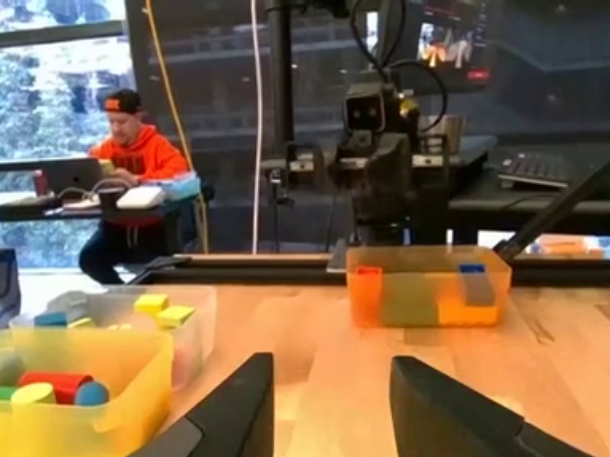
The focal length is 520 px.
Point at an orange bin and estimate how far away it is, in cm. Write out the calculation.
Position in the image: (416, 285)
Endpoints: (348, 286), (508, 286)
Apparent size = 508 - 348 = 160 px
Actual size ≈ 17.9 cm
Depth = focal length · actual size / apparent size = 520 · 17.9 / 160 = 58.2 cm
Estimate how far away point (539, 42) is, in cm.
319.8
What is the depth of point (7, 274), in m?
3.05
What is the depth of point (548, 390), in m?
0.45
